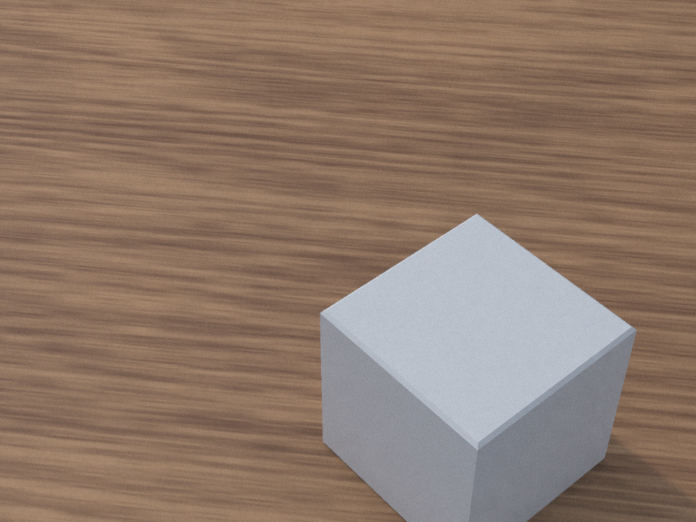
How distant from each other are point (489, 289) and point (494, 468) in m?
0.044

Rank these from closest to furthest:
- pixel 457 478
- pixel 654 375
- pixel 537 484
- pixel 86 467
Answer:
1. pixel 457 478
2. pixel 537 484
3. pixel 86 467
4. pixel 654 375

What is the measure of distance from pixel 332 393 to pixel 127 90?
17.2 centimetres

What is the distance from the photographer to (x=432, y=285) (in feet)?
0.969

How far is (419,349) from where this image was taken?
11.07 inches

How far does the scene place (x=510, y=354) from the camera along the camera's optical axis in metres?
0.280

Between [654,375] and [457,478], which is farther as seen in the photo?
[654,375]

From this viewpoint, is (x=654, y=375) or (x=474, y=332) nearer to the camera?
(x=474, y=332)

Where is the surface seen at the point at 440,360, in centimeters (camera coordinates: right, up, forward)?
(2.1, -2.2, 27.9)

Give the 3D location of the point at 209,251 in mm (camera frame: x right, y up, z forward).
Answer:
(-42, 3, 377)

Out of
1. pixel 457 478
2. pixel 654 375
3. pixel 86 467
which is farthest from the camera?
pixel 654 375

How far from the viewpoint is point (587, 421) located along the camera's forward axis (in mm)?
298

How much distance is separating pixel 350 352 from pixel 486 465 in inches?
1.63

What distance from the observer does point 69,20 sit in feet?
1.518

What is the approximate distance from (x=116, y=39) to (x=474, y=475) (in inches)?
9.89

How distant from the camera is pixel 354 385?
0.295 m

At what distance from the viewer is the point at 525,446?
0.280m

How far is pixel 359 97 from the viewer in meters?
0.430

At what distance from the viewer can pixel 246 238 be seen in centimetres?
38.1

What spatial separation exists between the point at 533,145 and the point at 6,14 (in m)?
0.204

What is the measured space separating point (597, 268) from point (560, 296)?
0.083m

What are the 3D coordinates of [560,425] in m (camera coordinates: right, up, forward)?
(0.049, -0.038, 0.288)

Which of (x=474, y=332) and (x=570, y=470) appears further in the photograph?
(x=570, y=470)
